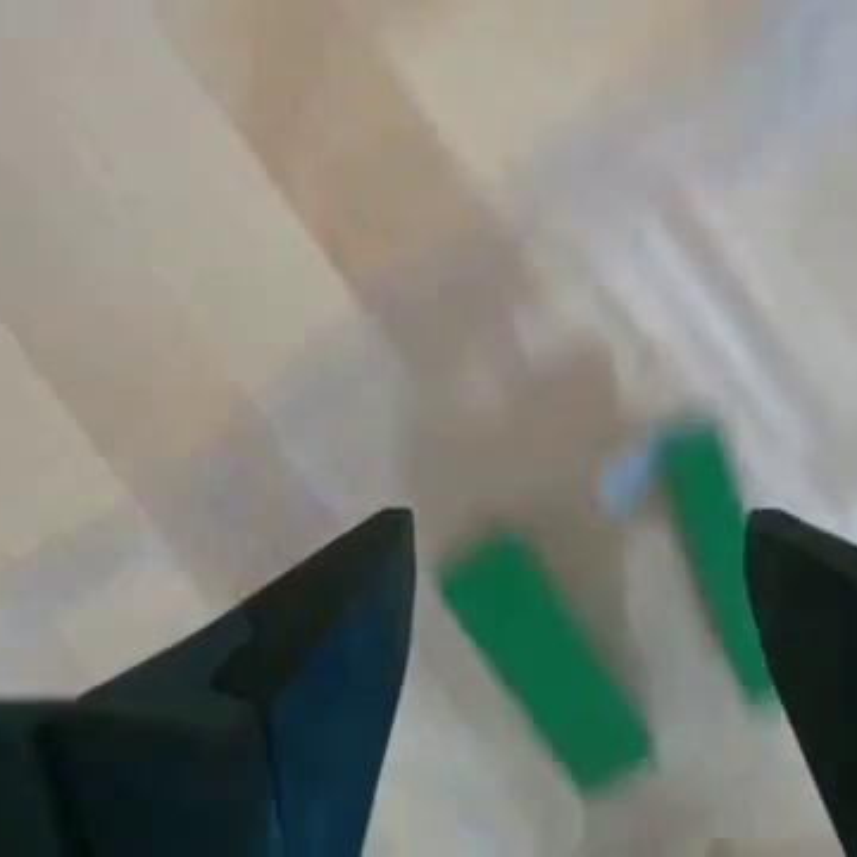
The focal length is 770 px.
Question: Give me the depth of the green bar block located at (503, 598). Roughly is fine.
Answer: 21 centimeters

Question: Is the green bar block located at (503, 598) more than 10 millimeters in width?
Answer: Yep

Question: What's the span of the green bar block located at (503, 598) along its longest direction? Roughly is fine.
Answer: 8 centimeters

